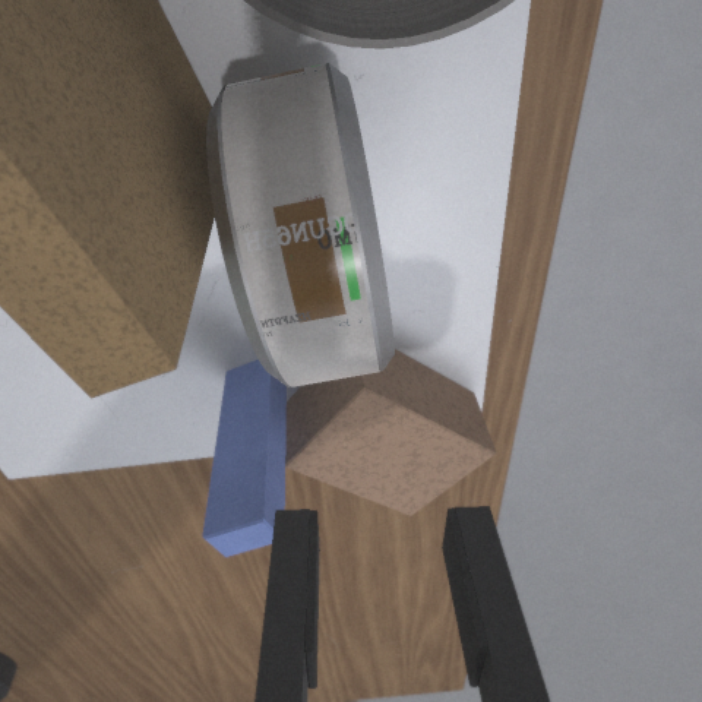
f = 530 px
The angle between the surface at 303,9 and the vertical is 13°.
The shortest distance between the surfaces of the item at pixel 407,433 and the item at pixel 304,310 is 2.6 centimetres.
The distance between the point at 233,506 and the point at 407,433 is 7.7 centimetres.
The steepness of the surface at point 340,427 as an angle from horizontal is 1°.
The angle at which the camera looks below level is 49°.
